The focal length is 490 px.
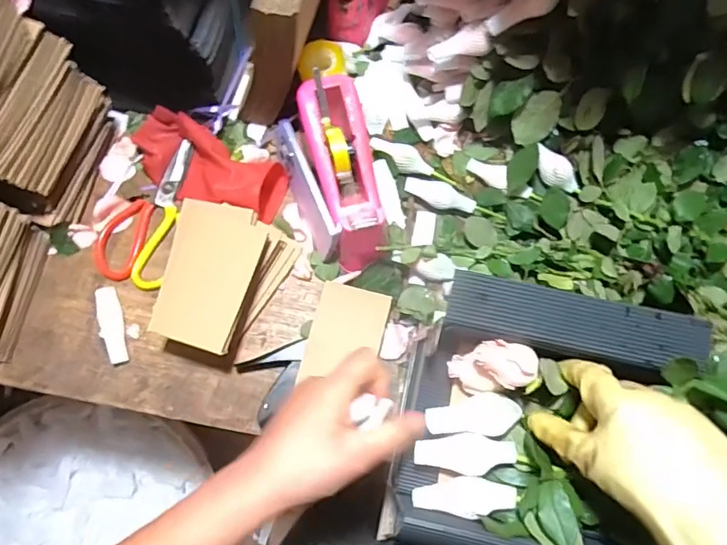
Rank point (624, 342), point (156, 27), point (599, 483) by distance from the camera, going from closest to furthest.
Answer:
point (599, 483)
point (624, 342)
point (156, 27)

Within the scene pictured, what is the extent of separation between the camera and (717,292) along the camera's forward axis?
51.5 centimetres

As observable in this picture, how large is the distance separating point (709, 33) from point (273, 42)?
1.357 ft

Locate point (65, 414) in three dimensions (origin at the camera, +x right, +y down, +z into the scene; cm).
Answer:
(-58.0, 27.5, 94.9)

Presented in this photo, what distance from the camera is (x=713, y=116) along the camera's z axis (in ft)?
1.757

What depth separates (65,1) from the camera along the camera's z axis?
0.463 meters

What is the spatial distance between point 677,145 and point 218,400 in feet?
1.972

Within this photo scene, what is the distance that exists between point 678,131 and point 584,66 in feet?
0.442

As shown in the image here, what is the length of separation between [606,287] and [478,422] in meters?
0.245

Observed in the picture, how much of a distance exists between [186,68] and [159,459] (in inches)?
29.27

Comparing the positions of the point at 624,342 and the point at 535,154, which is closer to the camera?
the point at 624,342

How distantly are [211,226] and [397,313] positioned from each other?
232mm

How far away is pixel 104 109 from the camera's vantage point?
56.7 cm

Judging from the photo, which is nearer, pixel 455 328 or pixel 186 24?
pixel 455 328

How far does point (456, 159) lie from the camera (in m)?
0.621

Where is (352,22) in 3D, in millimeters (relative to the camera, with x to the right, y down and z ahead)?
(-14, -314, 612)

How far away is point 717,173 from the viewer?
572 mm

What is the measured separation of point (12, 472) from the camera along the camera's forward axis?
3.073 feet

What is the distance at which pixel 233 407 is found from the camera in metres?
0.544

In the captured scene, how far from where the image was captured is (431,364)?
1.458 feet

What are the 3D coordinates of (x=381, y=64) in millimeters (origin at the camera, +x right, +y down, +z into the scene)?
(23, -271, 638)

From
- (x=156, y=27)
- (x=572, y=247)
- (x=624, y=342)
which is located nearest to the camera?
(x=624, y=342)

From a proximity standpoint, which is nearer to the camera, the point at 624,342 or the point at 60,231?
the point at 624,342
